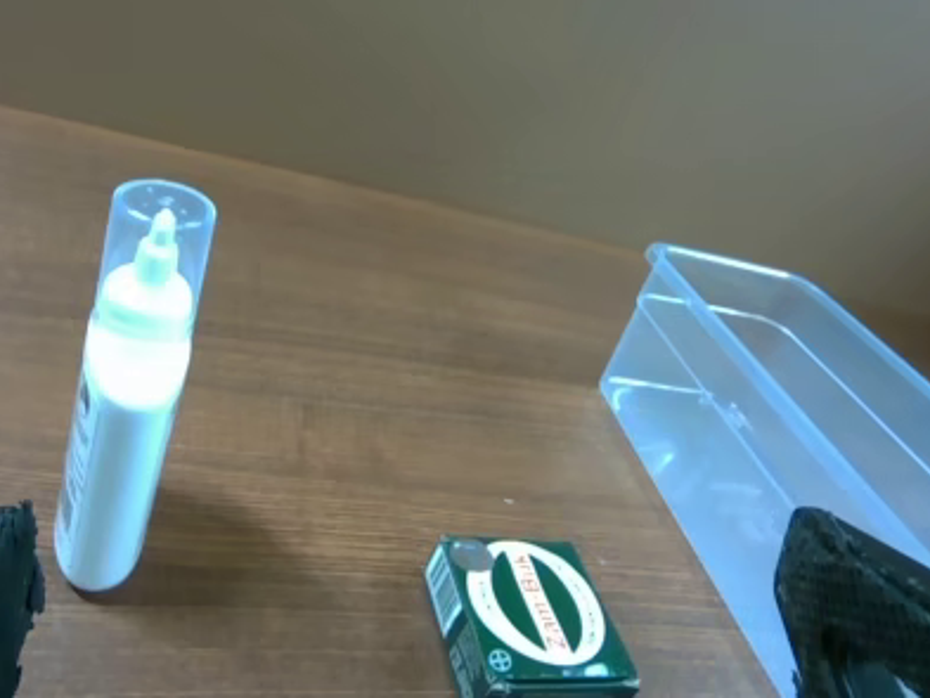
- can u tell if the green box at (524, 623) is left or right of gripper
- right
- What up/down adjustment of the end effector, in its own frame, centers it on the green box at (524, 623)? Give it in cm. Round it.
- 16 cm down
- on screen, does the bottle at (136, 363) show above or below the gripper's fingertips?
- above
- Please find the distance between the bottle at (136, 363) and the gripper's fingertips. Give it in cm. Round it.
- 15 cm
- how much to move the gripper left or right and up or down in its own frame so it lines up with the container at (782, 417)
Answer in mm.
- 166 mm to the right, 138 mm down
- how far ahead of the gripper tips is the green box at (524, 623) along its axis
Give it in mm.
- 123 mm
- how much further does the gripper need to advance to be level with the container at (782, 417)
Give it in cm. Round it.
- 21 cm
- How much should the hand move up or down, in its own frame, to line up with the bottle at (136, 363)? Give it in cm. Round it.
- 5 cm down
